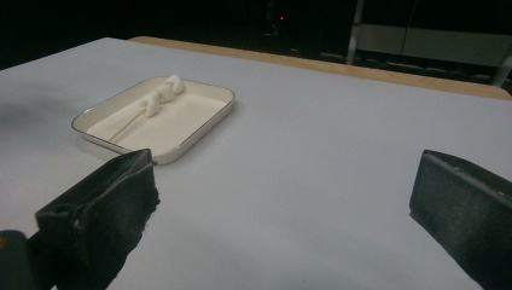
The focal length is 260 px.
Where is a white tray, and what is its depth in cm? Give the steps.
Pixel: (168, 132)
Edges: (107, 147), (221, 88)
Apparent size = sqrt((221 - 107)^2 + (147 - 88)^2) = 128 px
True size ≈ 15.5 cm
Depth = focal length * true size / apparent size = 260 * 15.5 / 128 = 31.5 cm
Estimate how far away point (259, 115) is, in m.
0.323
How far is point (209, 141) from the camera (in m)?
0.284
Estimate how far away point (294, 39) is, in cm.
177.9
